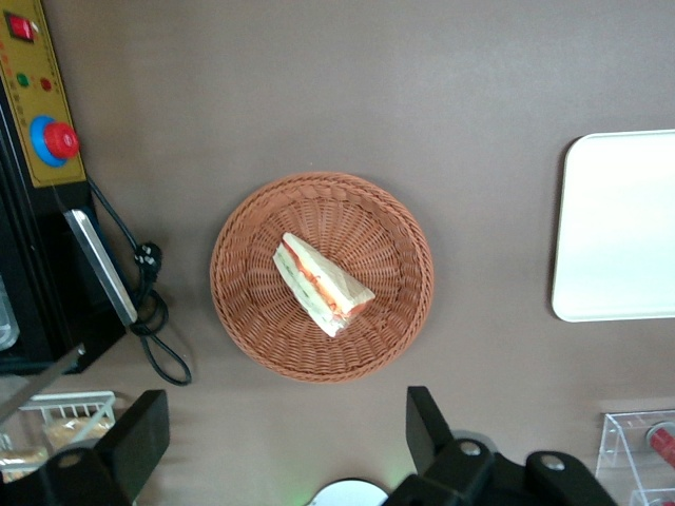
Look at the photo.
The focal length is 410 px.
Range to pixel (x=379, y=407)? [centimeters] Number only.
65.2
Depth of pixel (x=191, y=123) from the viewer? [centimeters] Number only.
53.5
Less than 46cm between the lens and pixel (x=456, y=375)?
nope
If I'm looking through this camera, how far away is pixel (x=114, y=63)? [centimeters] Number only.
51.6
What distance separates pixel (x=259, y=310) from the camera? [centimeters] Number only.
59.2
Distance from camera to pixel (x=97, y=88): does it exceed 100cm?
nope
